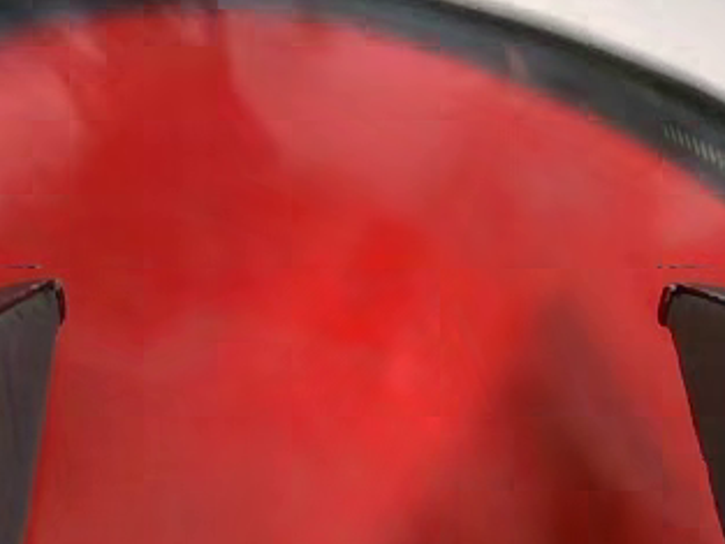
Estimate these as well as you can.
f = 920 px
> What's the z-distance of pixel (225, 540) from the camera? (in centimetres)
I'd say 10.4 centimeters.
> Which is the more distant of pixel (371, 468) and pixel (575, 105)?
Pixel (575, 105) is the more distant one.
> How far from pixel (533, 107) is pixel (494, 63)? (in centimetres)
It comes to 1.4 centimeters.
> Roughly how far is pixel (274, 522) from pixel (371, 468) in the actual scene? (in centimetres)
They're about 1.4 centimeters apart.
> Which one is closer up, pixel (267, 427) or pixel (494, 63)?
It looks like pixel (267, 427) is nearer.
